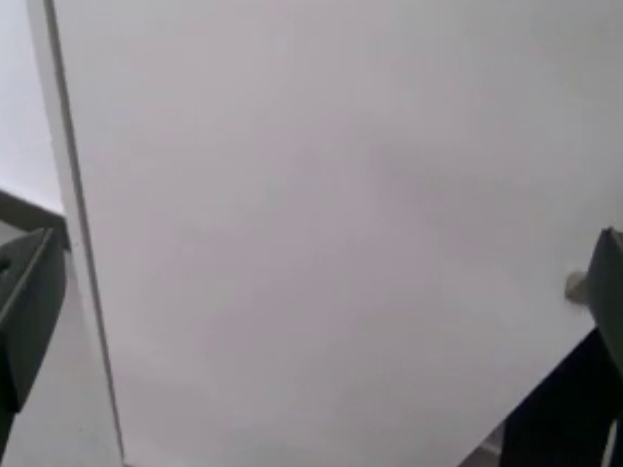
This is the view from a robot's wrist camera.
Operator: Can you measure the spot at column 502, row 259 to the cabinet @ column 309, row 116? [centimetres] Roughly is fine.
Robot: ~11 cm.
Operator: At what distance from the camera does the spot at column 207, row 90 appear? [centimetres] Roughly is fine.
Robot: ~31 cm.
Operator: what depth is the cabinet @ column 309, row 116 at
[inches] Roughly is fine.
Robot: ~12 in.
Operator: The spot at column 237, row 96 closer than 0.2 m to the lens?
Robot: No.
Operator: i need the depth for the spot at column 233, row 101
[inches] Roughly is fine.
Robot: ~12 in.
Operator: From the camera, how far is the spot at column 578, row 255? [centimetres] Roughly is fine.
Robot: ~30 cm.
